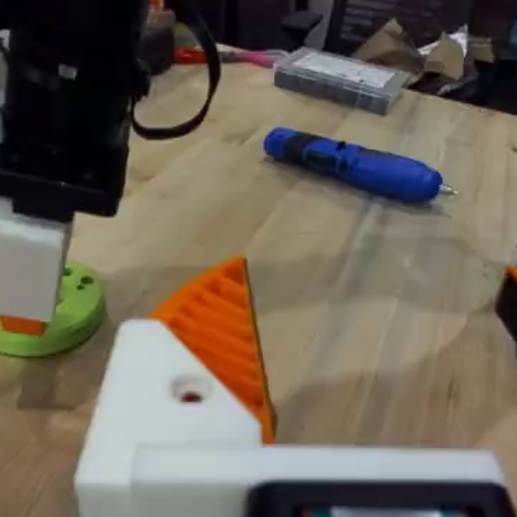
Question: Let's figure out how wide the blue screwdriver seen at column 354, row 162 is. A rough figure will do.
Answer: approx. 5 cm

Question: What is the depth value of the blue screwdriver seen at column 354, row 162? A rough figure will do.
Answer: approx. 57 cm

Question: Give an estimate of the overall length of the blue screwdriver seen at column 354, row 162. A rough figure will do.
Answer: approx. 21 cm

